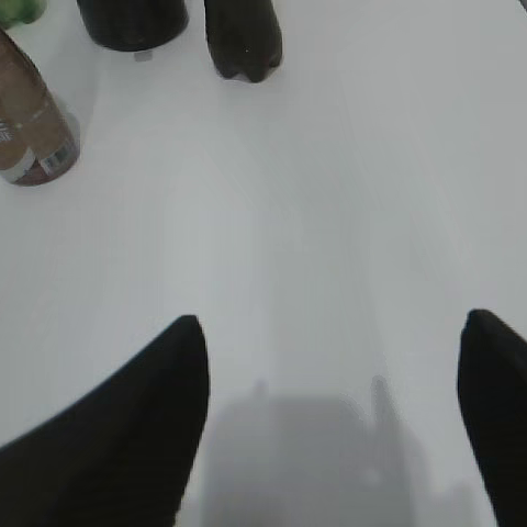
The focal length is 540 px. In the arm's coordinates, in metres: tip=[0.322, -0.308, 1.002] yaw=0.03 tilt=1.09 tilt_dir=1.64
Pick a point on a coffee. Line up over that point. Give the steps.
Coffee: at (26, 115)
Where the gripper would land: (357, 514)
Error right in the picture: about -0.190 m
Error up in the picture: about 0.214 m
Picture right, in the arm's axes = (cos(yaw), sin(yaw)) = (cos(0.03), sin(0.03)) = (1.000, 0.030)
Picture up, in the arm's axes = (-sin(yaw), cos(yaw)) = (-0.030, 1.000)
Move = error right * picture right + error up * picture up = -0.190 * (1.000, 0.030) + 0.214 * (-0.030, 1.000) = (-0.196, 0.208) m
New position = tip + move = (0.322, -0.308) + (-0.196, 0.208) = (0.126, -0.100) m
Length of the move = sqrt((-0.196)^2 + 0.208^2) = 0.286 m
Lined up before moving (within 0.02 m)? 0.286 >= 0.02, so no
